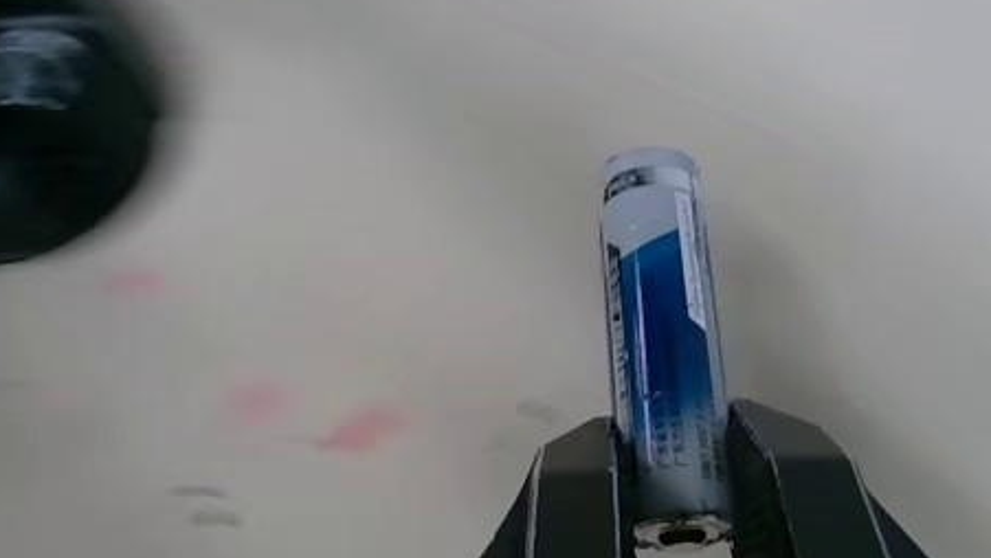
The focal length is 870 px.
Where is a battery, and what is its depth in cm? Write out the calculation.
Location: (662, 319)
Edge pixels: (611, 351), (717, 344)
Apparent span = √((717 − 611)² + (351 − 344)²) = 106 px
Real span ≈ 1.2 cm
Distance = focal length × real span / apparent span = 870 × 1.2 / 106 = 9.8 cm
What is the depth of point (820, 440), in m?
0.084
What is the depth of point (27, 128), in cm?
15.7
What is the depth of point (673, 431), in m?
0.095
